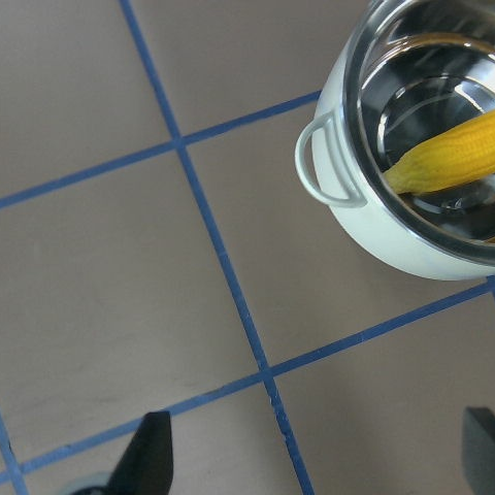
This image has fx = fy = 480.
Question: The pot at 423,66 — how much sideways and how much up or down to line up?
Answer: Right by 12.1 centimeters; up by 19.4 centimeters.

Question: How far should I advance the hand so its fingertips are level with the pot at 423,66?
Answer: 29.3 centimeters.

